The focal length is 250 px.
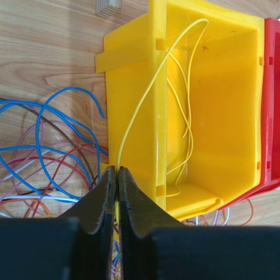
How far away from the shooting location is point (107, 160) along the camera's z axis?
0.22 metres

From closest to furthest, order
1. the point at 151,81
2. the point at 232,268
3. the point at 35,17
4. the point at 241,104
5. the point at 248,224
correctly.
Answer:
1. the point at 232,268
2. the point at 151,81
3. the point at 35,17
4. the point at 241,104
5. the point at 248,224

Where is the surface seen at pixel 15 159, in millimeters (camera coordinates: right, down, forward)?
(-92, 14, 177)

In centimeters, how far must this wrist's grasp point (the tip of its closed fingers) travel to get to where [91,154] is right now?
7.3

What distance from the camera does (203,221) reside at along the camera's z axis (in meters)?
0.32

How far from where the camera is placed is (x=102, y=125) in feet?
0.72

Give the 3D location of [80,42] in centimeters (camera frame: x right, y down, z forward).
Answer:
(-4.9, -7.9, 20.3)

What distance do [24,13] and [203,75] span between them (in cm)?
16.8

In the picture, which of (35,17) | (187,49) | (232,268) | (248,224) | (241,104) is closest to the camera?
(232,268)

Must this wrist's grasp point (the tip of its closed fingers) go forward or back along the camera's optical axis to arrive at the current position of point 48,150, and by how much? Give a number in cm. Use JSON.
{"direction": "forward", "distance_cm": 4.2}

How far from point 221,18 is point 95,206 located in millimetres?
165

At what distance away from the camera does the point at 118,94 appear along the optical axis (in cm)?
19.5

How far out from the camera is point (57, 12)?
7.46 inches

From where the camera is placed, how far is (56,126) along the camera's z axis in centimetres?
19.2

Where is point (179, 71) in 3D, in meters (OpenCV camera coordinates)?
(0.040, -0.071, 0.263)

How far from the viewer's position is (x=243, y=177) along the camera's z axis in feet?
0.76

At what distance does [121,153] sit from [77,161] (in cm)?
4.1

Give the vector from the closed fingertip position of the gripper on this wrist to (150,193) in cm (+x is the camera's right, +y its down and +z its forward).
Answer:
(2.0, 1.4, 1.4)

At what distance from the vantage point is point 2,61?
0.558 feet

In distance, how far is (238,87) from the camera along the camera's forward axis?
227 millimetres

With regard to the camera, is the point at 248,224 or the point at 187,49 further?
the point at 248,224

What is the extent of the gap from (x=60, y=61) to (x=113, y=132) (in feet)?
0.23

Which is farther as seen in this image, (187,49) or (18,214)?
(187,49)

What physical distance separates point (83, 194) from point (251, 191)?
0.495 ft

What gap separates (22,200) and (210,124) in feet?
0.59

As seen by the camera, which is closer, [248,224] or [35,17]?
[35,17]

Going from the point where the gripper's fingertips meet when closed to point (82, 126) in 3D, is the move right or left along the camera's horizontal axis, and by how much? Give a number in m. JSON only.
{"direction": "left", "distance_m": 0.035}
